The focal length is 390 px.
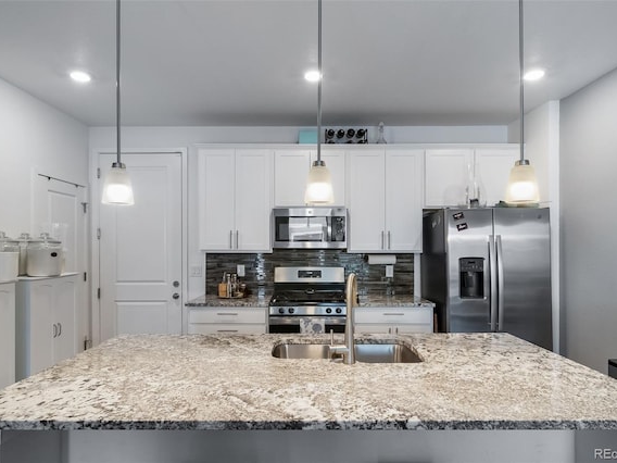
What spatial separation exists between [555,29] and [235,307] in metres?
3.03

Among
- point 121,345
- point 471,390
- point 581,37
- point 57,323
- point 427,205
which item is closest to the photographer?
point 471,390

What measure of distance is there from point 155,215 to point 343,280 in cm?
205

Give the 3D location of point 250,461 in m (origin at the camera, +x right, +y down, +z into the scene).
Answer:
(-0.21, 0.82, 1.41)

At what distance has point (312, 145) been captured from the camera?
12.4 feet

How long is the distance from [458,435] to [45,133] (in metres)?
3.85

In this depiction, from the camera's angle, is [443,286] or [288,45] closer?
[288,45]

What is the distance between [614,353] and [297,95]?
10.0 feet

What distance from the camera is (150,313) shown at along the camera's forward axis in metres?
4.10

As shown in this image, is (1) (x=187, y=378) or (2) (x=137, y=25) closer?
(1) (x=187, y=378)

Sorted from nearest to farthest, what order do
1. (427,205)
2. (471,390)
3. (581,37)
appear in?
(471,390) < (581,37) < (427,205)

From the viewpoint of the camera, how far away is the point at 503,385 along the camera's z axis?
1343 millimetres

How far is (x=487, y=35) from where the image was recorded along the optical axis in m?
2.31

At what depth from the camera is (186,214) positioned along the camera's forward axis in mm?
4108

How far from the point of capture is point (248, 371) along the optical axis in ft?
4.95

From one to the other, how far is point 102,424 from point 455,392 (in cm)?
107

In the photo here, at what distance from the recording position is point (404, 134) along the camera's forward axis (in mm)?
4103

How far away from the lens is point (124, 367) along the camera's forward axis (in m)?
1.56

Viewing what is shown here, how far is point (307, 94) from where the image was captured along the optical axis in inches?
127

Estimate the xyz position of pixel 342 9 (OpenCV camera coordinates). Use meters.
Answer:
(0.18, -1.16, 2.05)

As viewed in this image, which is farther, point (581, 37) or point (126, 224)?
point (126, 224)

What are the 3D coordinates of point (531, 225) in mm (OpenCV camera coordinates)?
(1841, -50, 3197)

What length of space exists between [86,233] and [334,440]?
3.64 meters
